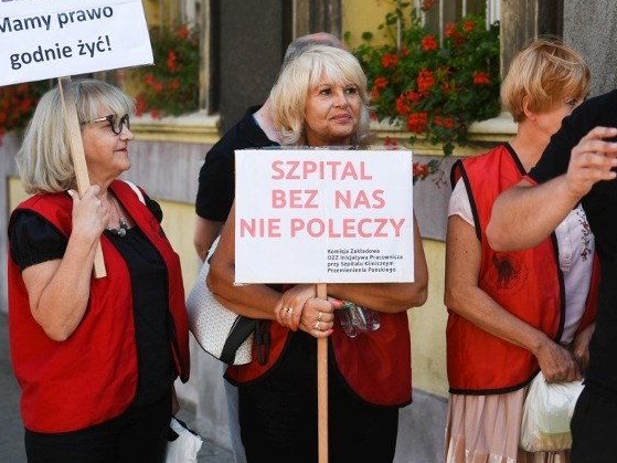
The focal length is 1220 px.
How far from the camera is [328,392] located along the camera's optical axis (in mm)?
3558

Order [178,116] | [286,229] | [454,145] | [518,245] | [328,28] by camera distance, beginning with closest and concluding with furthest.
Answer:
[518,245]
[286,229]
[454,145]
[328,28]
[178,116]

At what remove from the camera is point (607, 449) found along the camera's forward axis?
9.01ft

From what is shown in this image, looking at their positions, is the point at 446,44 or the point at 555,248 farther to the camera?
the point at 446,44

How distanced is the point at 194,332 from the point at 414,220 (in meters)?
0.81

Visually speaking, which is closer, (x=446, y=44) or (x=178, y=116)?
(x=446, y=44)

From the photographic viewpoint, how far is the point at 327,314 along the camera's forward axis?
3.39 meters

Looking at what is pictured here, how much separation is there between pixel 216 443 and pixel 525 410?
3.63 m

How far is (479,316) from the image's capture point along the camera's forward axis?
356 cm

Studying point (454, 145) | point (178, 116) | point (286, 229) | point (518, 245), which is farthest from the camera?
point (178, 116)

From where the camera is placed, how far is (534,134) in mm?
3622

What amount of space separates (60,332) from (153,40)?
17.4ft

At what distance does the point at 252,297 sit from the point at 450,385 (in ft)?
2.27

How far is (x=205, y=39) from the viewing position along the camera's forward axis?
24.9ft

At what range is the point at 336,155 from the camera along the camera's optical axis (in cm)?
339

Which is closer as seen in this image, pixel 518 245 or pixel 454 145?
pixel 518 245

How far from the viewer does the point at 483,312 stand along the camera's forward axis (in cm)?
355

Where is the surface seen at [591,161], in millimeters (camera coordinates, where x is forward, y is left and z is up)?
(2438, -572, 141)

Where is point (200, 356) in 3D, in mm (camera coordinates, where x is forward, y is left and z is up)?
(7265, 639, -738)

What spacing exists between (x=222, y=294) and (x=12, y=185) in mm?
8147

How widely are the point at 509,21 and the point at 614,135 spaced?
2.61 metres

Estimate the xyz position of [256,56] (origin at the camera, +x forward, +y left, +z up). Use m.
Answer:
(6.97, 0.30, 1.00)

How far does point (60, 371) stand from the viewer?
3.58m
